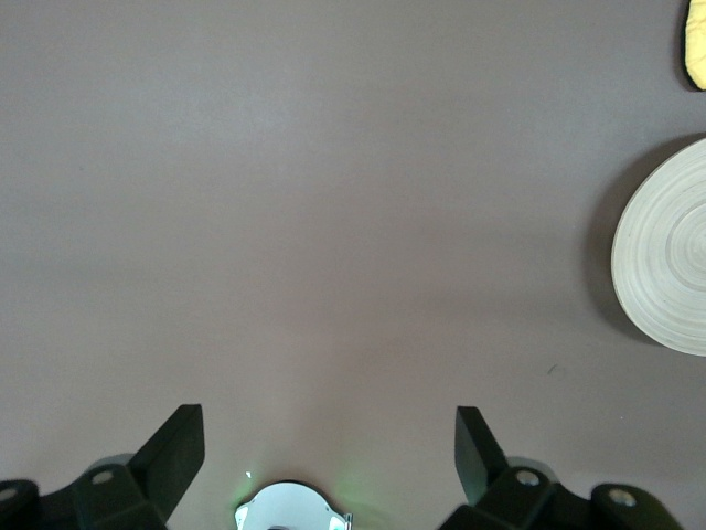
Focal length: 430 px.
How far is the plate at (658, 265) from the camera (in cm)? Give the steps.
Actual size ≈ 24.2 cm
Opposite edges: (658, 168), (658, 341)
Size in the image = 341 - 168 = 173 px
Distance = focal length * actual size / size in the image = 430 * 24.2 / 173 = 60.2 cm
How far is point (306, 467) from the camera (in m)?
0.707
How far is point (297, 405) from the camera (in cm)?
68.1
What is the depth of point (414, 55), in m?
0.547
